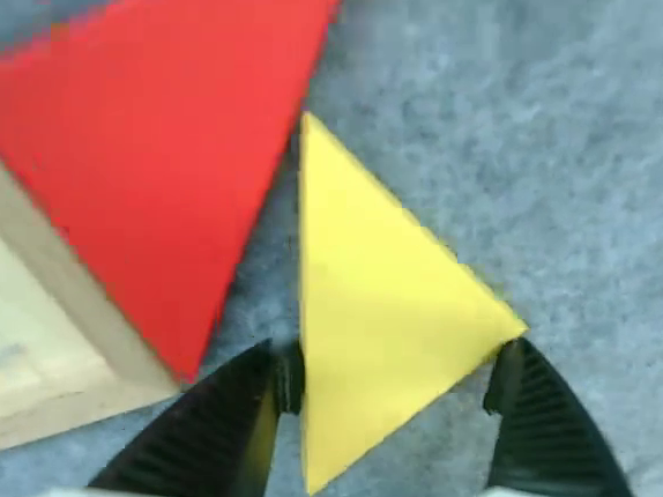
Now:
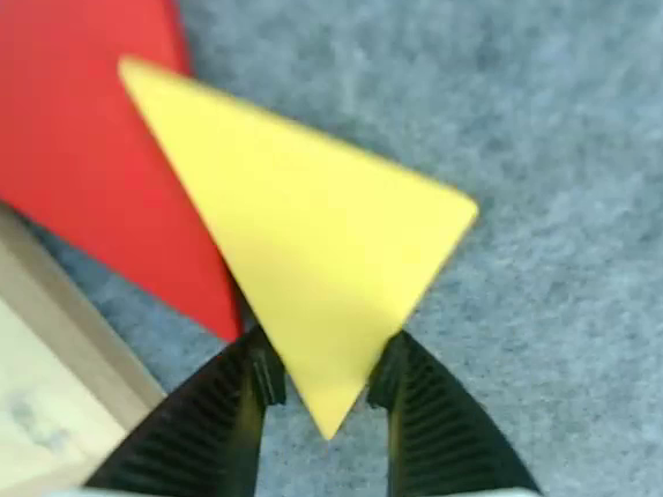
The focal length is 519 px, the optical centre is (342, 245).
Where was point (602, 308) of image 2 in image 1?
[645, 172]
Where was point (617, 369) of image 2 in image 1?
[657, 253]
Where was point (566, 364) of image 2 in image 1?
[598, 249]
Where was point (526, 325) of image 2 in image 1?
[553, 198]
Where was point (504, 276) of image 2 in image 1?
[529, 131]
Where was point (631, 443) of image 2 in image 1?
out of view
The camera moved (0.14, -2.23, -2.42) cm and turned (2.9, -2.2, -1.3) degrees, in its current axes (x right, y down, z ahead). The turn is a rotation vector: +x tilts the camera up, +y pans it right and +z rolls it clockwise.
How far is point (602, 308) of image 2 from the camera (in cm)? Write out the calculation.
Match in image 1: (645, 172)
Lens distortion: small
Corrected for the turn = (645, 172) rotated by (-2.9, 2.2, 1.3) degrees = (672, 204)
Disparity in y = 204 − 308 = -104 px
Pixels from centre = 204 − 245 = -41 px
Depth = (focal length × move down − pixels from centre × move ahead) ÷ disparity = (519 × (-2.23) − (-41) × (-2.42)) ÷ (-104) = (-1157.37 − 99.22) ÷ (-104) = -1256.59 ÷ (-104) = 12.1 cm
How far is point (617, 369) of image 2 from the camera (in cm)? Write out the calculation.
Match in image 1: (657, 253)
Lens distortion: small
Corrected for the turn = (657, 253) rotated by (-2.9, 2.2, 1.3) degrees = (685, 287)
Disparity in y = 287 − 369 = -82 px
Pixels from centre = 287 − 245 = 42 px
Depth = (focal length × move down − pixels from centre × move ahead) ÷ disparity = (519 × (-2.23) − 42 × (-2.42)) ÷ (-82) = (-1157.37 − (-101.64)) ÷ (-82) = -1055.73 ÷ (-82) = 12.9 cm
